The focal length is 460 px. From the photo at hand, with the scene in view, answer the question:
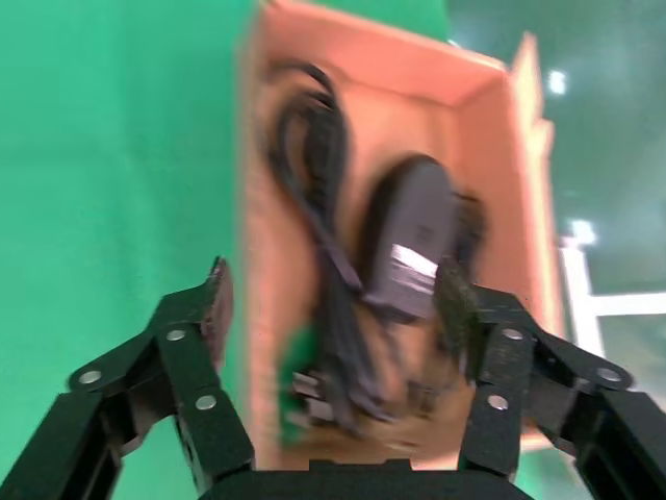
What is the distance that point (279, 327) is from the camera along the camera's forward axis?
257 millimetres

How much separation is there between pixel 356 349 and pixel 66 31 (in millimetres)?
234

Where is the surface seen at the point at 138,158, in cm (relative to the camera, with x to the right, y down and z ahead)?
(-10.6, -5.0, 24.1)

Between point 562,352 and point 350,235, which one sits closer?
point 562,352

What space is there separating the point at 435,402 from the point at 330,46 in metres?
0.230

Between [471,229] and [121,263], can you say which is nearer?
[121,263]

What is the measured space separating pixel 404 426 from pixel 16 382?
0.683 ft

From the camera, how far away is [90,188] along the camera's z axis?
226mm

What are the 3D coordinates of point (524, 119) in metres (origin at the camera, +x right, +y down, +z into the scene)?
(0.131, -0.090, 0.321)

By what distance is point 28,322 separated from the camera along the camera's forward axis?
7.97 inches

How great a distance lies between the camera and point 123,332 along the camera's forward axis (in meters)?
0.221

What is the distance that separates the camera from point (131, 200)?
23.5 cm

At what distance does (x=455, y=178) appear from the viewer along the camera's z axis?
0.344m

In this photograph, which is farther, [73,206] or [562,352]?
[73,206]

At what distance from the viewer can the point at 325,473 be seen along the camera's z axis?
2.75 inches

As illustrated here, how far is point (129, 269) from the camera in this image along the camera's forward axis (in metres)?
0.228

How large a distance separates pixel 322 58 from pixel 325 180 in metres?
0.083

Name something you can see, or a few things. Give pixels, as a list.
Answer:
- mouse (412, 250)
- power cord (328, 260)
